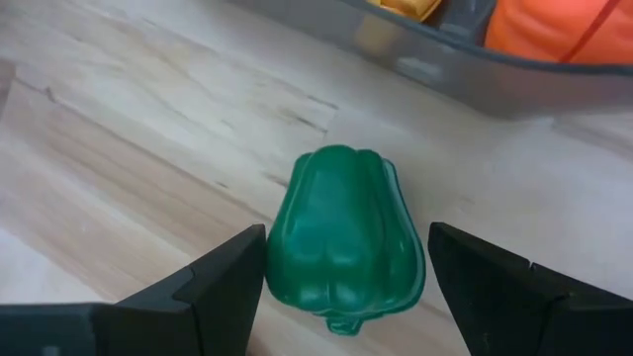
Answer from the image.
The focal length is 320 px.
Q1. From the tips of the fingers, how far is it to the dark green toy pepper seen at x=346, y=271? Roughly is fine.
A1. 27mm

